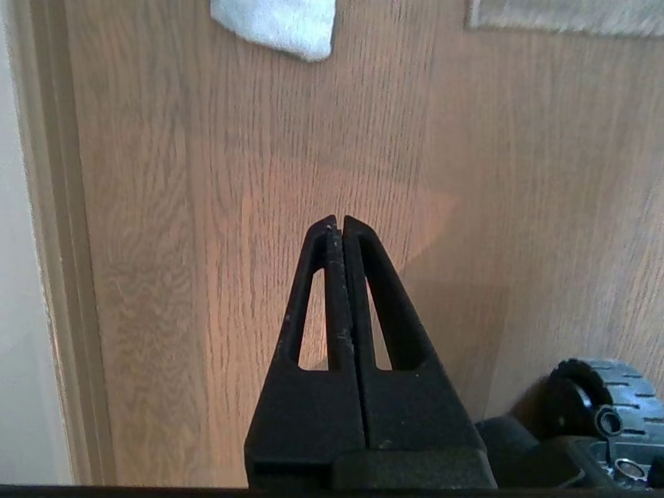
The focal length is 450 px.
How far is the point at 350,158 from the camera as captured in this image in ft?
1.625

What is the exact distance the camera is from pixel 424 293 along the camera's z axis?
21.61 inches

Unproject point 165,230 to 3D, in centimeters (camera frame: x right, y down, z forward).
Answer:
(-19.1, -2.1, 50.5)

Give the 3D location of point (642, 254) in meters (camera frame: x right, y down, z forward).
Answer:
(0.356, 0.006, 0.545)

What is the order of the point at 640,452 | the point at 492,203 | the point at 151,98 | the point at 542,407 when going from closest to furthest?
1. the point at 640,452
2. the point at 151,98
3. the point at 492,203
4. the point at 542,407

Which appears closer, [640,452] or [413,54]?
[640,452]

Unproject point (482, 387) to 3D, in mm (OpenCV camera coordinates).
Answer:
(191, 179, 593)

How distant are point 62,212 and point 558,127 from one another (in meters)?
0.523

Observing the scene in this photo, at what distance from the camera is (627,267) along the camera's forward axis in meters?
0.549

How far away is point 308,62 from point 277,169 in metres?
0.114

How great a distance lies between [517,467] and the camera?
406 millimetres

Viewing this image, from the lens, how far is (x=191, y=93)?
1.518 ft

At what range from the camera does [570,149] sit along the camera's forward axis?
503 mm

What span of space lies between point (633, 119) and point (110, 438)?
73.5cm

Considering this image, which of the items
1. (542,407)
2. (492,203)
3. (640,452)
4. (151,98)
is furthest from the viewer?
(542,407)

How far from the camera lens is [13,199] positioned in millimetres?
387

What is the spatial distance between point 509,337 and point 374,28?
0.391m

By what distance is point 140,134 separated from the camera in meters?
0.470

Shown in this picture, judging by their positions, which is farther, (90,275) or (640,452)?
(90,275)

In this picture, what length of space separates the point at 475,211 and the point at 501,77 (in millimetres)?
141

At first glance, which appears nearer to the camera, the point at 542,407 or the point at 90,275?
the point at 90,275

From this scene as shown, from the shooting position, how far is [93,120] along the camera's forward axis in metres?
0.461

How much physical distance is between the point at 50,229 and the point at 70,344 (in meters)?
0.132
